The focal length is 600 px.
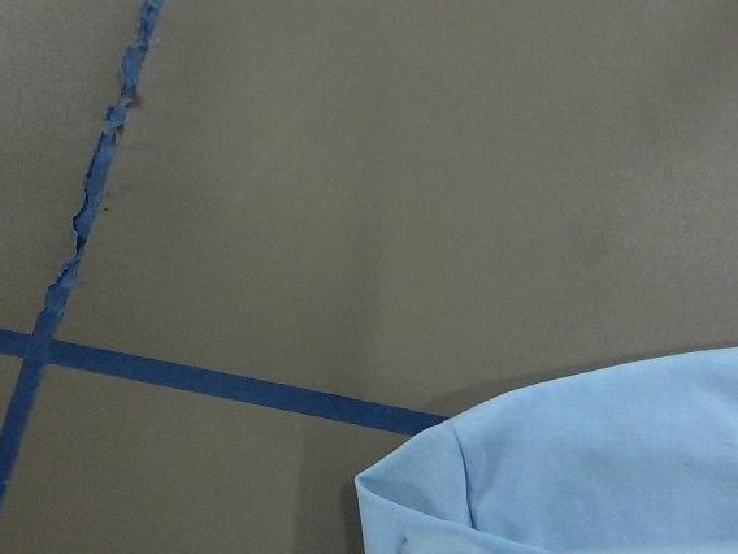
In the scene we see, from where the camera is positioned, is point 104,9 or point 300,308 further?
point 104,9

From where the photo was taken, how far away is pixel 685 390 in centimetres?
24.4

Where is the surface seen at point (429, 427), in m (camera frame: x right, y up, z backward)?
(0.024, -0.061, -0.245)

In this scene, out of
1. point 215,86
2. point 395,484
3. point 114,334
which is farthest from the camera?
point 215,86

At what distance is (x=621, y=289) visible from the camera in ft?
0.85

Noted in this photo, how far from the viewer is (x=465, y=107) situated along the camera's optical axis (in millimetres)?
278

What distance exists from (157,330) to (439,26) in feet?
0.63

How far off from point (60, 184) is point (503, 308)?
203mm

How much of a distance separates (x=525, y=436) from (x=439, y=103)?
0.15 metres

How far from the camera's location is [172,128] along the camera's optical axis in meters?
0.28

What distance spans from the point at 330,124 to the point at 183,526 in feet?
0.59

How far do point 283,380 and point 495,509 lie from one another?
0.320 ft

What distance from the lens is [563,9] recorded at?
29.1 centimetres

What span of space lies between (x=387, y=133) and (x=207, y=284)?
105 mm

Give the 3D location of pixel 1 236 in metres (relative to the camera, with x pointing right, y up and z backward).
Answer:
(-0.160, 0.018, -0.264)

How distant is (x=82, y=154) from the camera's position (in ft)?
0.90

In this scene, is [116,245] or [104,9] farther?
[104,9]

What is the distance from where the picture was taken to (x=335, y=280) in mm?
259

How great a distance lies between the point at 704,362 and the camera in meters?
0.25

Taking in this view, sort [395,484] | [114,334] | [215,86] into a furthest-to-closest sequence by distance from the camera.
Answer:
[215,86]
[114,334]
[395,484]

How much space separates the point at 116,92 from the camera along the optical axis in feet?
0.92

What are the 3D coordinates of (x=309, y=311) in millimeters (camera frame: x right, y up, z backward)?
(-25, -15, -256)
